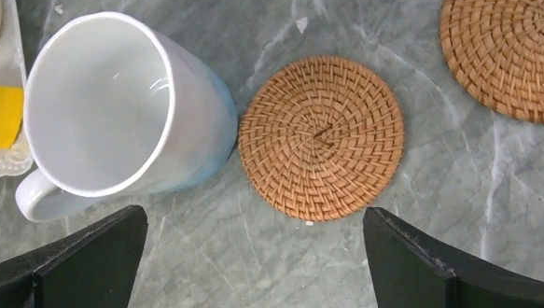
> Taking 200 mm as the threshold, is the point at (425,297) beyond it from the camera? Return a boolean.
false
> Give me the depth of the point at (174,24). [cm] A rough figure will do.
Depth: 28 cm.
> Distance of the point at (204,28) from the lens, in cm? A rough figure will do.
Looks like 28 cm.
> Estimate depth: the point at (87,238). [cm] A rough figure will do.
It's about 10 cm away.
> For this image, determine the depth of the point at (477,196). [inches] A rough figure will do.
The point at (477,196) sits about 9 in away.
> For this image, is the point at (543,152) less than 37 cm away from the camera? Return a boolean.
true
